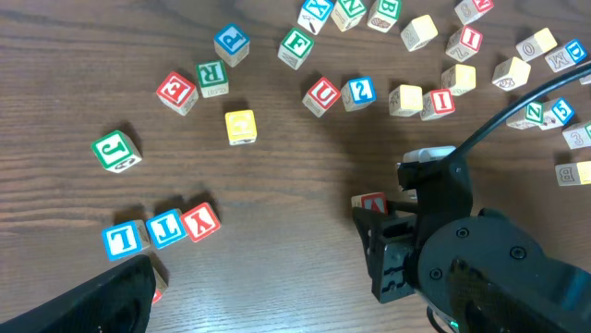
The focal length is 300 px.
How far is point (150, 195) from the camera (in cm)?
32.3
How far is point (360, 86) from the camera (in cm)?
35.6
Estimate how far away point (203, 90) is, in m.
0.33
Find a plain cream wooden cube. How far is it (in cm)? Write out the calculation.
Pixel: (419, 31)
Edges: (412, 21), (425, 45)
Span in the image = √((425 − 412)² + (45 − 21)²) = 27 px
Real span ≈ 3.6 cm
Depth = focal length × real span ÷ span in the image = 300 × 3.6 ÷ 27 = 40.0 cm
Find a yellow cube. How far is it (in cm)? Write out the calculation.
Pixel: (241, 124)
Edges: (239, 111), (243, 143)
Span in the image = √((243 − 239)² + (143 − 111)²) = 32 px
Real span ≈ 3.5 cm
Depth = focal length × real span ÷ span in the image = 300 × 3.5 ÷ 32 = 32.8 cm
